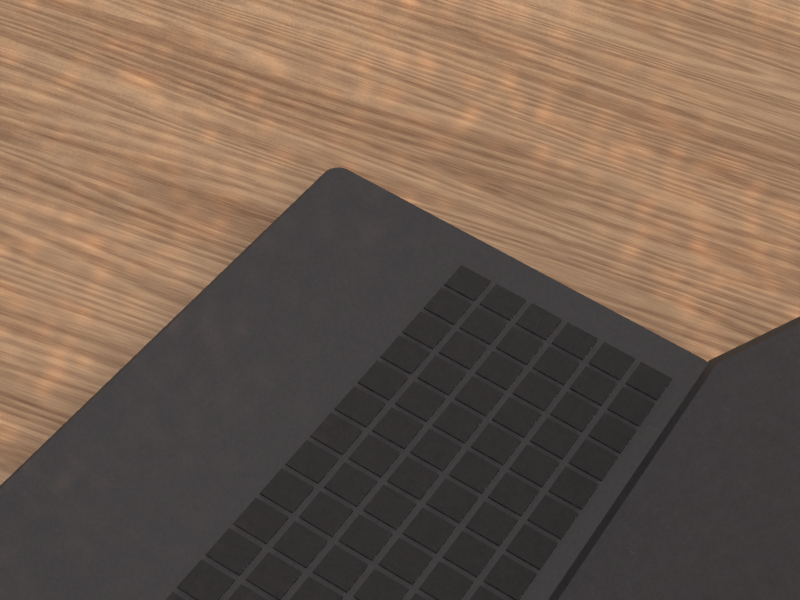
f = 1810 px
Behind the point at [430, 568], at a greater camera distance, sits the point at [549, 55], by 26.3 centimeters.
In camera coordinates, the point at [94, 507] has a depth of 71.6 centimeters.
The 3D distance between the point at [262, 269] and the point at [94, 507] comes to 15.4 centimeters.
